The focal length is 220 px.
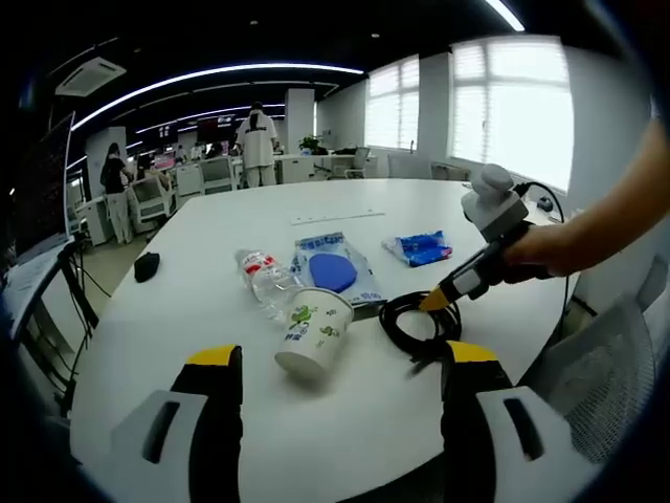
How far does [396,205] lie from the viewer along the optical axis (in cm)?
76.8

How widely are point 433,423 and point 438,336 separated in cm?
11.1

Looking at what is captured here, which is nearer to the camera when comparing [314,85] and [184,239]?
[184,239]

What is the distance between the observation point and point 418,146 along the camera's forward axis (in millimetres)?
3222

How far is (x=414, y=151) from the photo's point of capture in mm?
3372

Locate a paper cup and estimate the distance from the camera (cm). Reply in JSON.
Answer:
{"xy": [310, 332], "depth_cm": 19.2}

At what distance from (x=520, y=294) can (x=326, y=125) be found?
7174mm

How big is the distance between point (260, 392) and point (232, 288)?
196 mm

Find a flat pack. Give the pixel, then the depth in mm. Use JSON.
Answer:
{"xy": [335, 275], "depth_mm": 354}

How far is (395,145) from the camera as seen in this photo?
3.875 m

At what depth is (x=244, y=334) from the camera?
247 mm

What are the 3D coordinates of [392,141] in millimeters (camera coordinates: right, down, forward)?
(991, -2124, 3926)

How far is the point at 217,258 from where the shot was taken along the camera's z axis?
41.5 centimetres

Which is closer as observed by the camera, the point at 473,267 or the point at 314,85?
the point at 473,267

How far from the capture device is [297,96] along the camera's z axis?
5.026m

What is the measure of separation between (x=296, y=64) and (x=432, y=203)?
4411 mm

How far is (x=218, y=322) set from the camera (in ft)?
0.853

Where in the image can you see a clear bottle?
(262, 280)

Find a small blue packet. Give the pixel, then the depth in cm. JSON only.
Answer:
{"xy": [422, 249], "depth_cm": 44.2}

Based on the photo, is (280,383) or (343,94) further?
(343,94)

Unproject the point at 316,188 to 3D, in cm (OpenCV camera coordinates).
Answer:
(-12.0, -29.2, 102.1)
